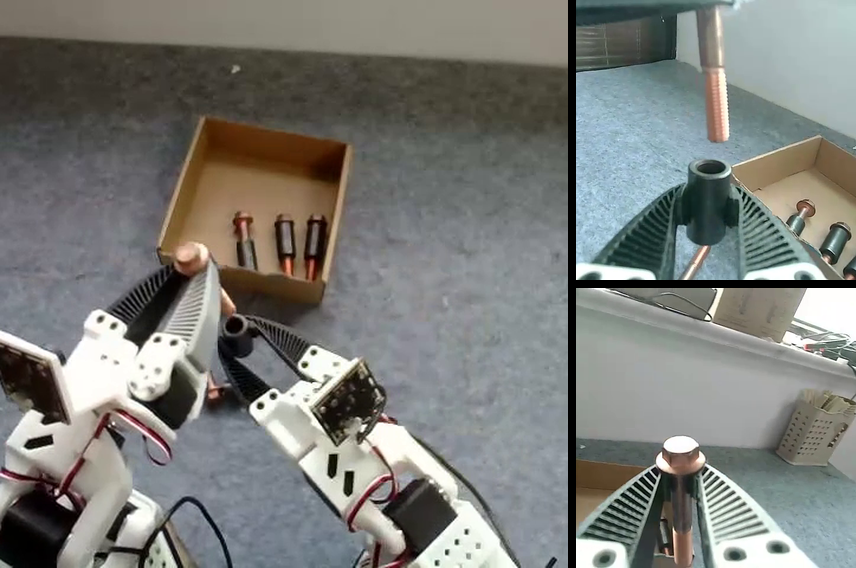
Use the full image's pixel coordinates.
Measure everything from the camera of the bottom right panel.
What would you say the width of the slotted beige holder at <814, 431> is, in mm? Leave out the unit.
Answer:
133
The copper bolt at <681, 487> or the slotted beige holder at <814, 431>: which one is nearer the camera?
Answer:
copper bolt
